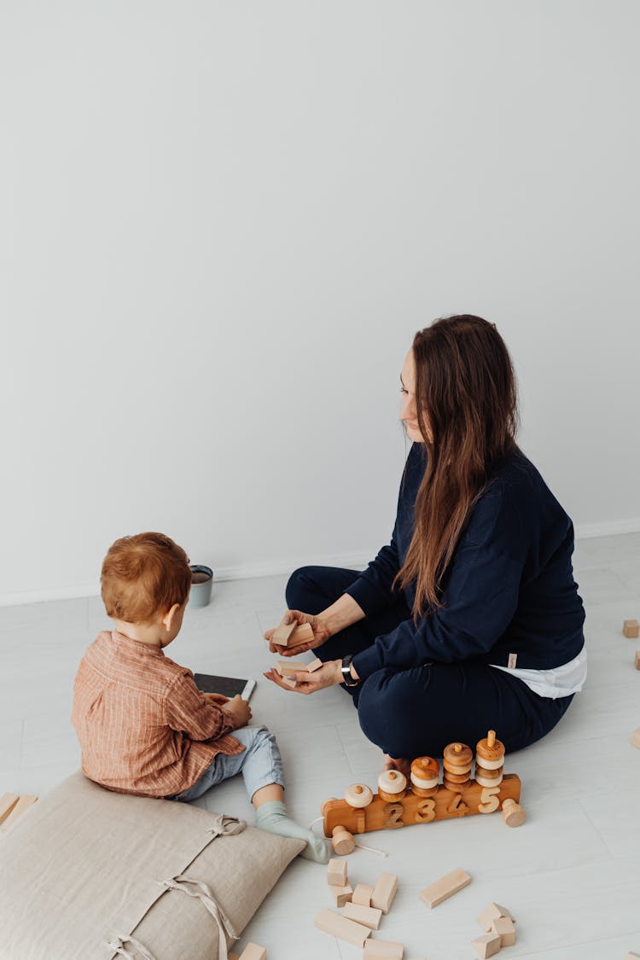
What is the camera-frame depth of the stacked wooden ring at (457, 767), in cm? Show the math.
Edges: (459, 743), (456, 791)
Real span parallel to the image plane ≈ 9.6 cm
Span in the image = sqrt((459 - 456)^2 + (791 - 743)^2) = 48 px
Focal length ≈ 910 px
Depth = focal length * real span / span in the image = 910 * 9.6 / 48 = 182.0 cm
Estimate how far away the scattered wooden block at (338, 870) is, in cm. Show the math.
Edges: (337, 857), (337, 887)
Real span parallel to the image plane ≈ 5.4 cm
Span in the image = 887 - 857 = 30 px
Depth = focal length * real span / span in the image = 910 * 5.4 / 30 = 163.8 cm
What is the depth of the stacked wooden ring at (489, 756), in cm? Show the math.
Edges: (491, 730), (488, 788)
Real span parallel to the image plane ≈ 11.4 cm
Span in the image = sqrt((491 - 488)^2 + (788 - 730)^2) = 58 px
Depth = focal length * real span / span in the image = 910 * 11.4 / 58 = 178.9 cm
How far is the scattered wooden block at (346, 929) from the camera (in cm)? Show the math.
Edges: (317, 916), (367, 940)
Real span parallel to the image plane ≈ 9.7 cm
Span in the image = sqrt((367 - 317)^2 + (940 - 916)^2) = 55 px
Depth = focal length * real span / span in the image = 910 * 9.7 / 55 = 160.5 cm
